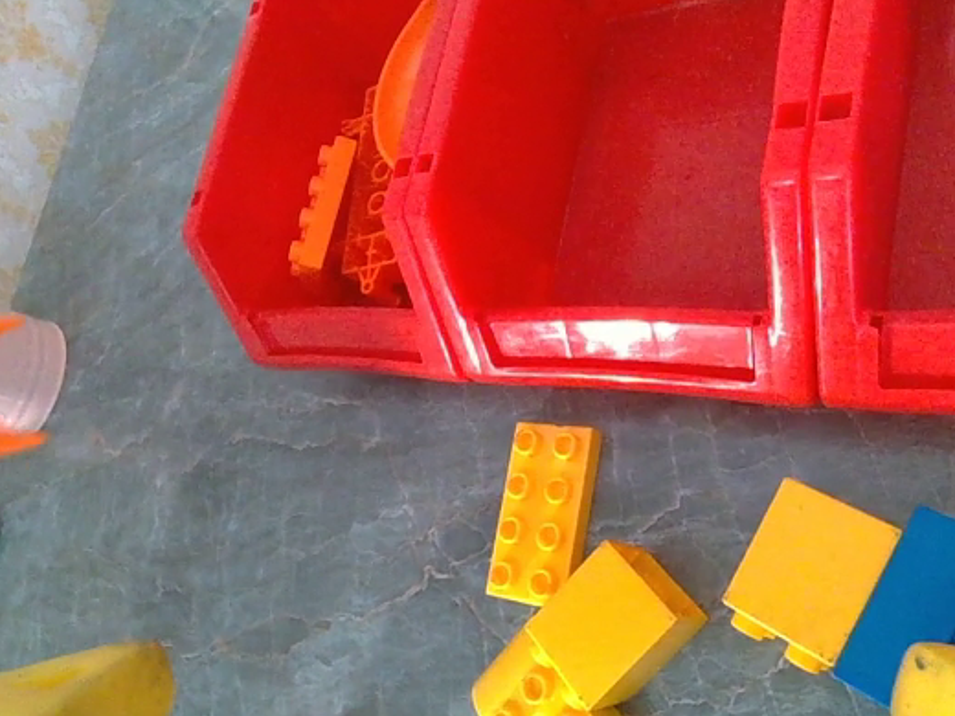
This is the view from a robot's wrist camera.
- gripper left or right of the yellow brick at (x=816, y=557)?
= left
- Judging by the camera view, is the studded blue brick at (x=943, y=566) farther away than 6 centimeters from the gripper's fingertips, straight-line?
= yes
- Would the fingertips undershoot the yellow brick at (x=816, y=557) if the gripper advanced 15 centimeters?
= no
